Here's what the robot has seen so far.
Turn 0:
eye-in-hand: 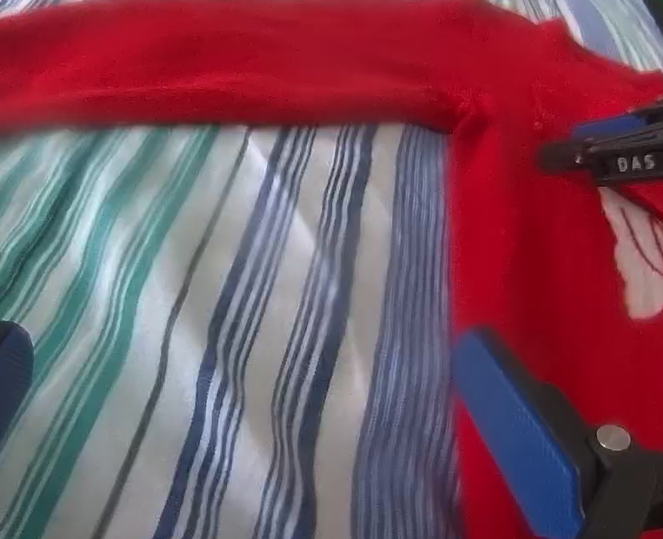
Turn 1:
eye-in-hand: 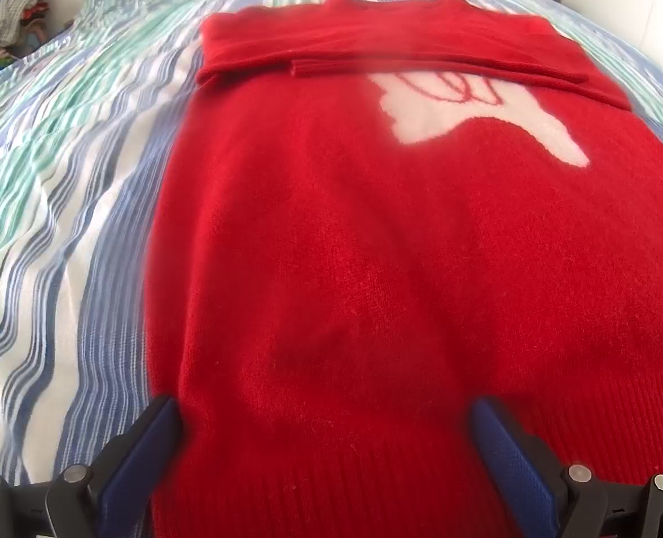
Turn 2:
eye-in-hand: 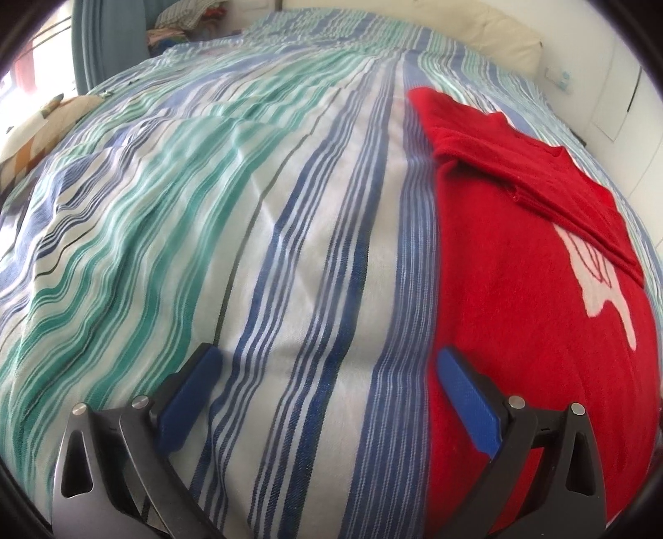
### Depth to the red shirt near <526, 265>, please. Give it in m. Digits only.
0.115

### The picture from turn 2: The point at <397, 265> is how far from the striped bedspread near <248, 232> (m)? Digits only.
0.067

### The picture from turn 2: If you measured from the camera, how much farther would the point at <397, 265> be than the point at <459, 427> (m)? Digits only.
0.036

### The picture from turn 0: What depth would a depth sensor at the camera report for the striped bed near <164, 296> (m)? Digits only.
0.166

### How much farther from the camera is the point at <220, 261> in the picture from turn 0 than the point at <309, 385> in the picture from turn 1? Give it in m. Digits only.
0.090

